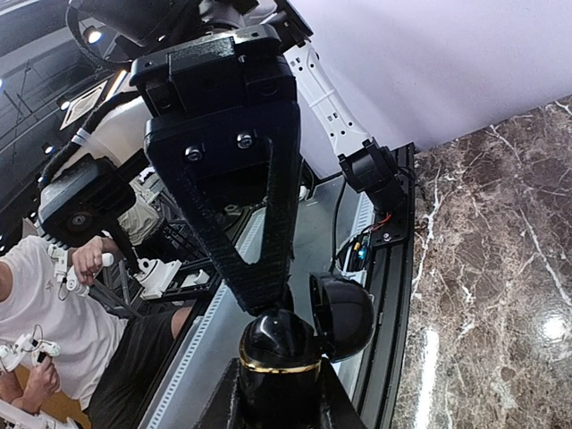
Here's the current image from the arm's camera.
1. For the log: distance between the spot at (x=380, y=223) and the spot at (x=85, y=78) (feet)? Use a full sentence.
The 3D distance between the spot at (x=380, y=223) and the spot at (x=85, y=78) comes to 17.4 ft.
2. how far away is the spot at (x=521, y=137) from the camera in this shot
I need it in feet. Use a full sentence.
Measured from the camera, the spot at (x=521, y=137) is 1.4 ft away.
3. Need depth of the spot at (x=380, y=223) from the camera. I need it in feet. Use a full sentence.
In this image, the depth of the spot at (x=380, y=223) is roughly 1.7 ft.
